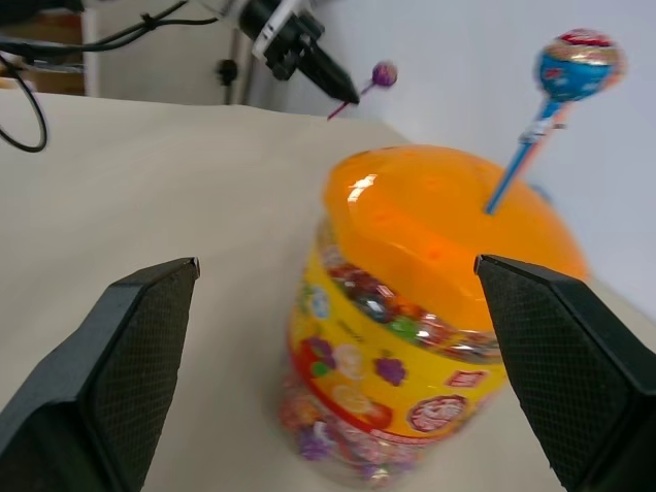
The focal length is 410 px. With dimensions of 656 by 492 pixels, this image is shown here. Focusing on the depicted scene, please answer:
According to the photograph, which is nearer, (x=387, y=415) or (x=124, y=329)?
(x=124, y=329)

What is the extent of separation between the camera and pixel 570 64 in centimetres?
15.7

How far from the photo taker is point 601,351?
62mm

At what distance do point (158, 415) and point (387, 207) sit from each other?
13.9cm

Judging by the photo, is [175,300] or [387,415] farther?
[387,415]

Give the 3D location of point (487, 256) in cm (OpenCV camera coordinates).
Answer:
(4.0, 0.3, 10.3)

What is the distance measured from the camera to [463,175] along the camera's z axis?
206 mm

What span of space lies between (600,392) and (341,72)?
0.385 metres

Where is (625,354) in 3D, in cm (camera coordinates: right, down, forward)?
(4.5, 1.6, 6.1)

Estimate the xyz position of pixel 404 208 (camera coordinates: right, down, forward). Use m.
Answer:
(0.035, -0.017, 0.187)

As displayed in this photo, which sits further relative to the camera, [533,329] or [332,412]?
[332,412]

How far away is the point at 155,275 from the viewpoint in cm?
8.0

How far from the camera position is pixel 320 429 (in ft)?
0.865

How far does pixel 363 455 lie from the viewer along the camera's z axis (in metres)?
0.255

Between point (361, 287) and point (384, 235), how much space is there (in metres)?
0.031

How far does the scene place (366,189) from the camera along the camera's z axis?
0.202 metres

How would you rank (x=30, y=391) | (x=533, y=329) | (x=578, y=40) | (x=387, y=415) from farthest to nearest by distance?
1. (x=387, y=415)
2. (x=578, y=40)
3. (x=533, y=329)
4. (x=30, y=391)

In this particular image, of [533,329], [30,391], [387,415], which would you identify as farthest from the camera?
[387,415]

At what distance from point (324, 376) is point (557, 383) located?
18.0 centimetres

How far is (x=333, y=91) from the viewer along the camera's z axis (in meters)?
0.402

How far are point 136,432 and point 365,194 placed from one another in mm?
153

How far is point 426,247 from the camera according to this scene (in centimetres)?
17.6

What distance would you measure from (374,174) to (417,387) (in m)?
0.110
